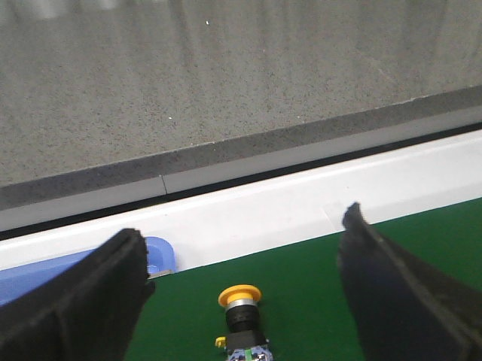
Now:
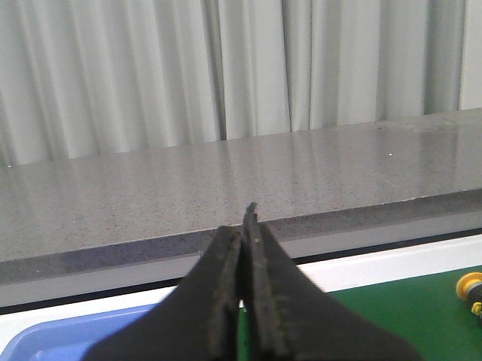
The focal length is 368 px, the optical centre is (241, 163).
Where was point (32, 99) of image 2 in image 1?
out of view
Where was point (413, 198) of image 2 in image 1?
[411, 100]
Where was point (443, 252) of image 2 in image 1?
[434, 156]
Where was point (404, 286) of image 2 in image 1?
[401, 228]
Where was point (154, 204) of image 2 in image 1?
[96, 110]
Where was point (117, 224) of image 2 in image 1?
[51, 143]
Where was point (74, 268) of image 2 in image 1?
[6, 206]
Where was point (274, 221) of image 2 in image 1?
[248, 137]
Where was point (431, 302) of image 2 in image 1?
[432, 250]
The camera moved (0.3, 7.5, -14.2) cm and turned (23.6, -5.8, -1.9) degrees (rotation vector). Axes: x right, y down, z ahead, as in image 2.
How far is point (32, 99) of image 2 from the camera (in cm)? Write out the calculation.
In image 1: out of view, so can't triangulate
Depth ≈ 112.5 cm
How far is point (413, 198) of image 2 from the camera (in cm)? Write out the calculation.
In image 1: (411, 100)
Lens distortion: small
Without the rotation = (411, 100) rotated by (-23.6, 5.8, 1.9) degrees = (462, 262)
Shift in y = 262 − 198 = 64 px
Pixels from centre = 262 − 163 = 99 px
Depth = (focal length × move down − pixels from centre × move ahead) ÷ shift = (368 × 7.5 − 99 × (-14.2)) ÷ 64 = (2760 − (-1405.8)) ÷ 64 = 4165.8 ÷ 64 = 65.1 cm
